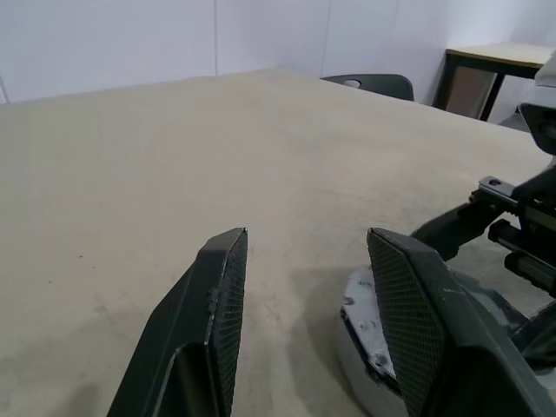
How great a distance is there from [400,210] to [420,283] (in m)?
0.263

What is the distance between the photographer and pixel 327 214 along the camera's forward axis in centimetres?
30.3

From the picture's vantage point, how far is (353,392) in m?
0.163

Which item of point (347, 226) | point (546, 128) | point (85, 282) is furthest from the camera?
point (347, 226)

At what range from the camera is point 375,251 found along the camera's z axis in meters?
0.101

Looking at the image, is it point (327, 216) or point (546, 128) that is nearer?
point (546, 128)

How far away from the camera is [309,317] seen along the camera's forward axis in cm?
20.3

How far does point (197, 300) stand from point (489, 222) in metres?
0.189

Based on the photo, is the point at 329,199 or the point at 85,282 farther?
the point at 329,199

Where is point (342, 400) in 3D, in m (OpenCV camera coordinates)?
(0.031, 0.090, 0.160)

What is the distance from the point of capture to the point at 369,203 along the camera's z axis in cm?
32.5

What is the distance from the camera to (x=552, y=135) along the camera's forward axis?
0.158 metres

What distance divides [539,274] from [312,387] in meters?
0.130

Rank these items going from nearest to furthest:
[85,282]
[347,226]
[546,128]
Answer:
1. [546,128]
2. [85,282]
3. [347,226]

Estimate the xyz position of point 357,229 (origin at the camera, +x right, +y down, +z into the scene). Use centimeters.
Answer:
(6.7, 1.6, 28.5)

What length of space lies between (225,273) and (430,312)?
4.2 cm

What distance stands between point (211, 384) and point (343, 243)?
21.2cm

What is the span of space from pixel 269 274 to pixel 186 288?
16.4 centimetres

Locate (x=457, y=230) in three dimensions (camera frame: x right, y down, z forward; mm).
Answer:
(104, 12, 196)

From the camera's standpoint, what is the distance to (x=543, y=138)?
6.42 inches

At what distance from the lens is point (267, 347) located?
18.4cm

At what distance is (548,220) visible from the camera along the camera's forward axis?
166mm

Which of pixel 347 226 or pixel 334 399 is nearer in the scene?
pixel 334 399
